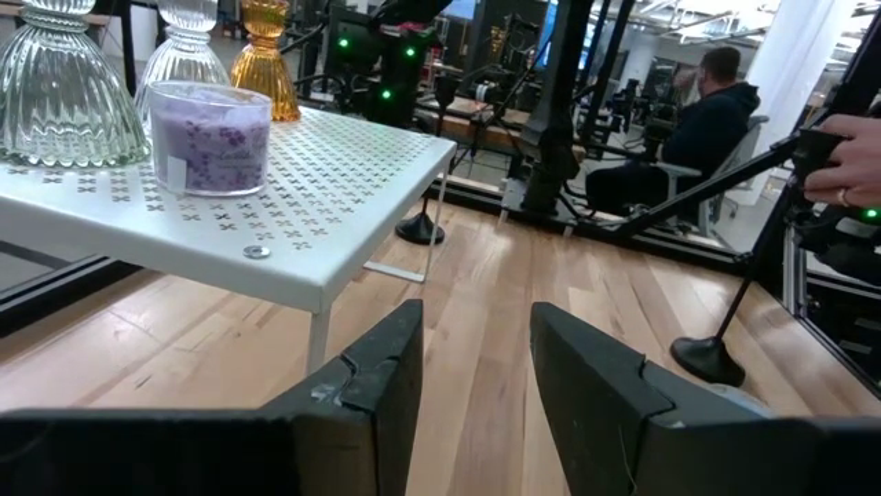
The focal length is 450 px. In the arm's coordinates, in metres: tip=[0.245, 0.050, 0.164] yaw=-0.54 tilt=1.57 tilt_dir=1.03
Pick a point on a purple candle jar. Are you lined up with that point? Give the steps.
Purple candle jar: pixel (209, 117)
Where the gripper would land if lowered vertically: below the image
Offset right in the image ≈ -0.125 m
Offset up in the image ≈ 0.116 m
Image right, in the arm's axes = (cos(yaw), sin(yaw)) = (cos(-0.54), sin(-0.54)) = (0.858, -0.514)
Image up, in the arm's axes = (-sin(yaw), cos(yaw)) = (0.514, 0.858)
Move = offset right * image right + offset up * image up = -0.125 * (0.858, -0.514) + 0.116 * (0.514, 0.858) = (-0.048, 0.164) m
New position = tip + move = (0.245, 0.050) + (-0.048, 0.164) = (0.197, 0.214) m
Distance to move = sqrt((-0.048)^2 + 0.164^2) = 0.171 m
Lined up (within 0.02 m)? 0.171 >= 0.02, so no
